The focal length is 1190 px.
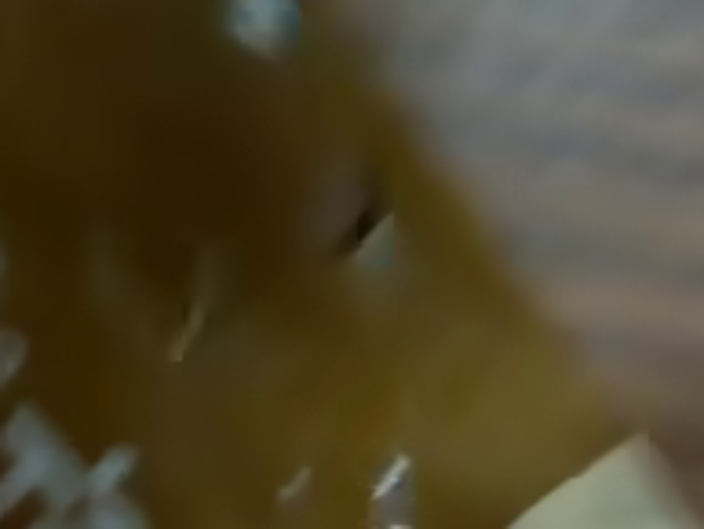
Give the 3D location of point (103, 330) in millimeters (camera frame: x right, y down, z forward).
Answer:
(-23, 6, 109)

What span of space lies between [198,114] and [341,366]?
0.092 ft

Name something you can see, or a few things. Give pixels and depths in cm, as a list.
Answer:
- bag [56,395]: 10.8 cm

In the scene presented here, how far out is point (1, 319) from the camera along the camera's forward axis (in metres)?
0.106

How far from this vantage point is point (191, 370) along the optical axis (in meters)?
0.113

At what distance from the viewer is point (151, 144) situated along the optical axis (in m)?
0.109

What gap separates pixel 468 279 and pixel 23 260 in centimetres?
4.2

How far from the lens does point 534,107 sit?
0.375 ft

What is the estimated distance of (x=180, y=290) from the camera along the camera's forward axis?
0.365 ft

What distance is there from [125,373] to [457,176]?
36 mm

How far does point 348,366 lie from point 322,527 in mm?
17

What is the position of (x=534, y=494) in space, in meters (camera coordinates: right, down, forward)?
(0.018, 0.023, 0.123)

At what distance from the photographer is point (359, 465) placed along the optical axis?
4.67 inches

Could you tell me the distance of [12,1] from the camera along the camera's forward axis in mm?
103

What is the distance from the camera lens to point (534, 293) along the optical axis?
0.118 metres
